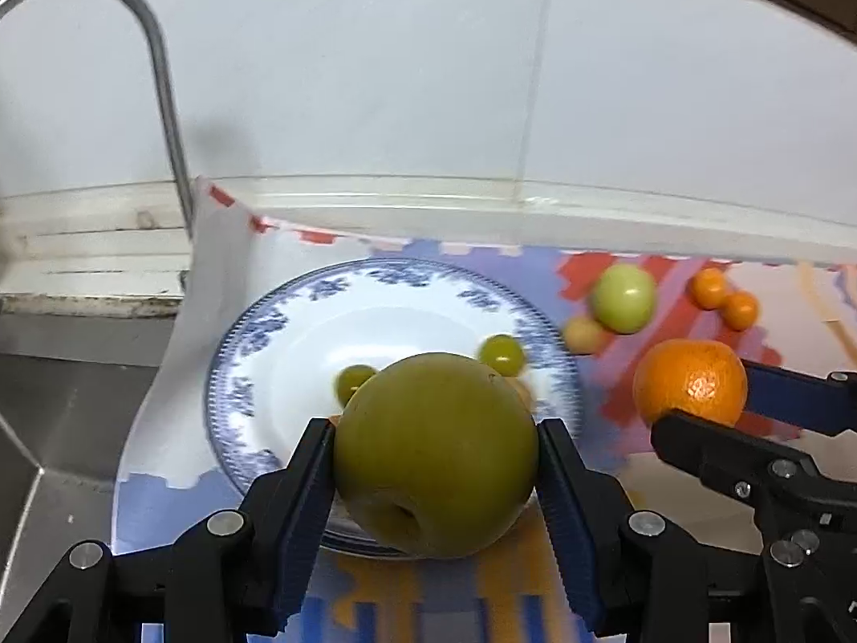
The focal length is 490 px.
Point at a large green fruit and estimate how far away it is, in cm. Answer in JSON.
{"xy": [433, 445], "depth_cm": 9.5}
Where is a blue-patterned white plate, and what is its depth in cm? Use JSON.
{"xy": [367, 311], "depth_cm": 33.0}
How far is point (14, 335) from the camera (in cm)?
31.1
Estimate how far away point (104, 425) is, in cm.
26.9
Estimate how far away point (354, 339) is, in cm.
31.2
